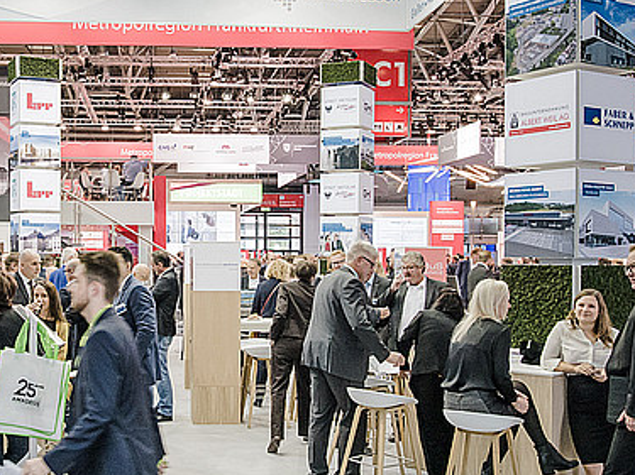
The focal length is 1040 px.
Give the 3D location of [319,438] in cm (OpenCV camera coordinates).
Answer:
(1, 116, 606)

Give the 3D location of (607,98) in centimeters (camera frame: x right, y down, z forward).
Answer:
(163, -78, 582)

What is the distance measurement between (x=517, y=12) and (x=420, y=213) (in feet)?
41.8

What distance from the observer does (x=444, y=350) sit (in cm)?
551

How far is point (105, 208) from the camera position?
20901 mm

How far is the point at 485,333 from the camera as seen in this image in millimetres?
4956

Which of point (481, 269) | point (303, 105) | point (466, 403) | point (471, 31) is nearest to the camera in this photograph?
point (466, 403)

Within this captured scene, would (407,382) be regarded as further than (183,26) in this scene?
No

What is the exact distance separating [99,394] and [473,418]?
2295mm

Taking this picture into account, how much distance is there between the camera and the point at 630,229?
5.95 meters

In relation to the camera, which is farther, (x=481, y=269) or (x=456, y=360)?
(x=481, y=269)

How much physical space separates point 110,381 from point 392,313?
4723 mm

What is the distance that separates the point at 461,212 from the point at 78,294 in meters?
14.6

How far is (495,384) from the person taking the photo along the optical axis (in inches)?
196

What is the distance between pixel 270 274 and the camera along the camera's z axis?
9.35 metres

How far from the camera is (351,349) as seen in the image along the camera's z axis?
5850 millimetres

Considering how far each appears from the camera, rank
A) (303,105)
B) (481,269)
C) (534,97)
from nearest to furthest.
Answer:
1. (534,97)
2. (481,269)
3. (303,105)

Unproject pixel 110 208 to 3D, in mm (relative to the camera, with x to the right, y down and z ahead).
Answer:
(-4161, -581, 20778)

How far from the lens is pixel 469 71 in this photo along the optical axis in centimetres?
1935

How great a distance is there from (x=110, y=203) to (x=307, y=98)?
4925mm

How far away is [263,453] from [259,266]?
813cm

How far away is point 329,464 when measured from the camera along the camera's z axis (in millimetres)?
6287

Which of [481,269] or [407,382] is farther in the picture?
[481,269]
